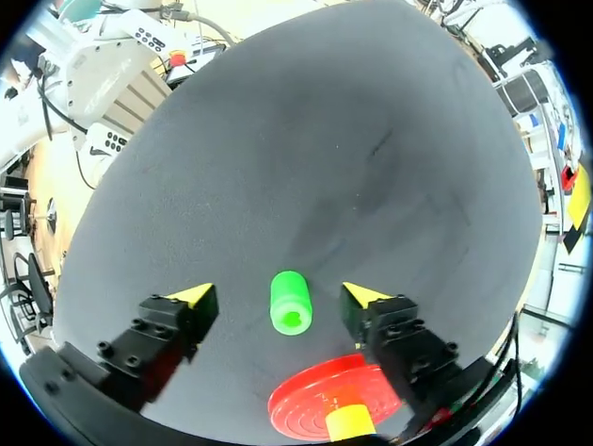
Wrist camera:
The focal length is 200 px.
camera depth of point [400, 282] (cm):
15.9
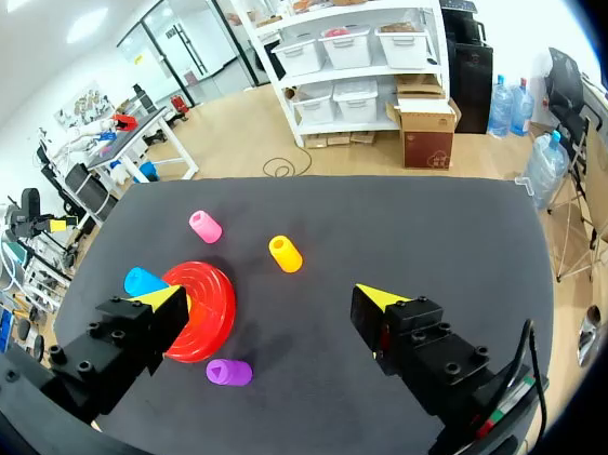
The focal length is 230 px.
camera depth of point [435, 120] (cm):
105.0
